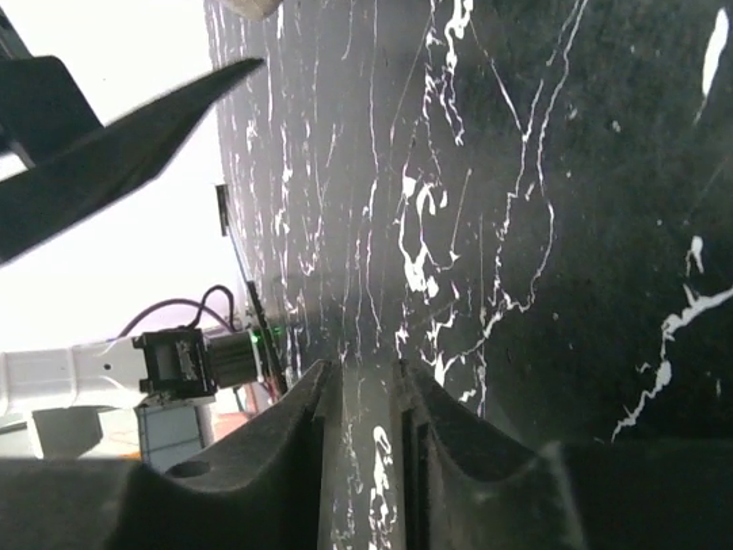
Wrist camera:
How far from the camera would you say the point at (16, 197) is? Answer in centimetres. 16.3 centimeters
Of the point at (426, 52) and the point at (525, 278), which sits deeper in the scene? The point at (426, 52)
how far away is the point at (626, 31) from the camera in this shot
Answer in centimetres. 8.6 centimeters
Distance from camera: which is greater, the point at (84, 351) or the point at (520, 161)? The point at (84, 351)
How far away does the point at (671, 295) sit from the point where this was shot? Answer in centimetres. 8.6 centimeters
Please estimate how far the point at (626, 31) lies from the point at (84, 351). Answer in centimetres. 54.6 centimeters
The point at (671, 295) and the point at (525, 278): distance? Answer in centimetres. 4.0 centimeters
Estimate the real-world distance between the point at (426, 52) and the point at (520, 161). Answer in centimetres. 5.2 centimeters
